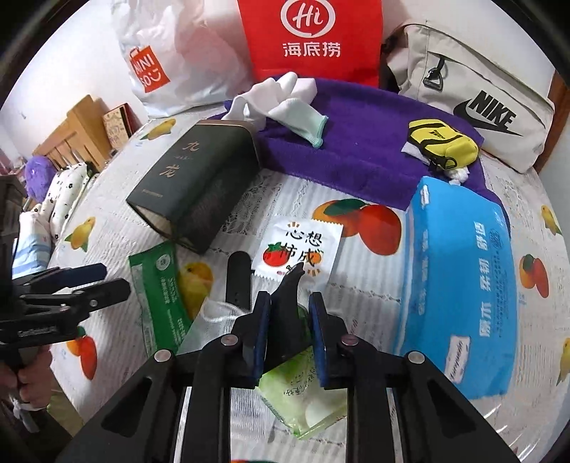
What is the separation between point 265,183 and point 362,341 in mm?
186

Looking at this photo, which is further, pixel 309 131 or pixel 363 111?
pixel 363 111

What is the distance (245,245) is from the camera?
19.0 cm

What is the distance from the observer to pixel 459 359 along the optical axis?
7.7 centimetres

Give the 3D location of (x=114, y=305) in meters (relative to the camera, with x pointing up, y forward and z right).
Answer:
(-0.066, 0.168, -0.182)

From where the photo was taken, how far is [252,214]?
0.205 meters

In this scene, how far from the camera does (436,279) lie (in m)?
0.104

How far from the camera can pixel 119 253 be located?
20.0 cm

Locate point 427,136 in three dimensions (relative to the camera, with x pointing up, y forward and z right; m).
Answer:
(0.129, 0.206, 0.168)

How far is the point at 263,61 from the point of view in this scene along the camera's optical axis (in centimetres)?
29.0

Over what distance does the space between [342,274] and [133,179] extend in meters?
0.322

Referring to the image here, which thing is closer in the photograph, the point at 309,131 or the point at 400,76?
the point at 309,131

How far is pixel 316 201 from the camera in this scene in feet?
0.674

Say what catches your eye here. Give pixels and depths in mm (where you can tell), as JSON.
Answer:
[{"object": "small yellow pouch", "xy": [442, 144], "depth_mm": 181}, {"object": "white sachet", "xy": [298, 246], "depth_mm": 182}, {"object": "blue tissue pack", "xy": [460, 278], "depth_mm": 99}, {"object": "pale green wipes packet", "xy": [303, 395]}, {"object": "dark green tin", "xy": [194, 185], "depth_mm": 151}, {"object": "clear mesh pouch", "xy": [214, 317]}]

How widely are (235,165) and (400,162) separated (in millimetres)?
178

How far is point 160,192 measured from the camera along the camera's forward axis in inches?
5.84

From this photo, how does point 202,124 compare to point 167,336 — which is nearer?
point 167,336

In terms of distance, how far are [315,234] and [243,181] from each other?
87 mm
